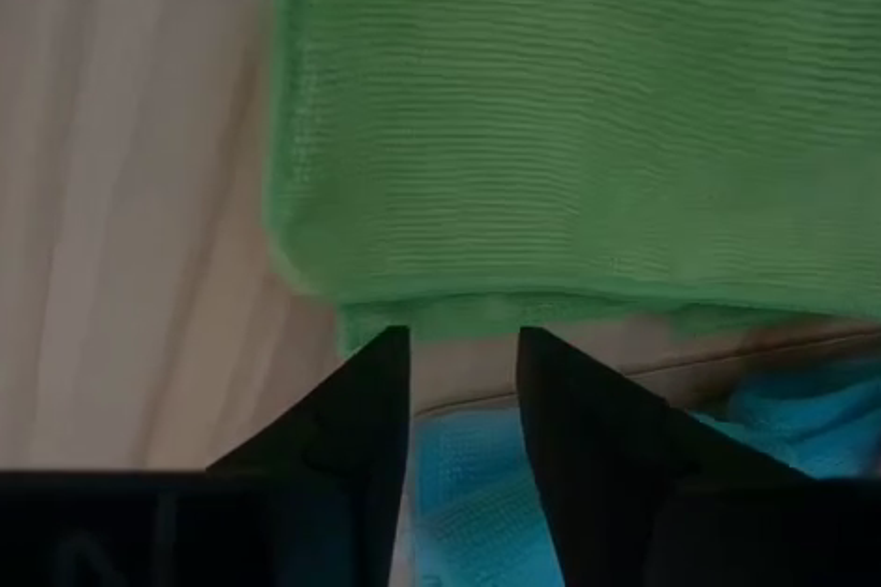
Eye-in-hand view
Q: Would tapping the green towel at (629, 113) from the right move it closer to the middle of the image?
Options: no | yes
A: yes
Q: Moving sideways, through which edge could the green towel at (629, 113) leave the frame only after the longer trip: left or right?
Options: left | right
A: left
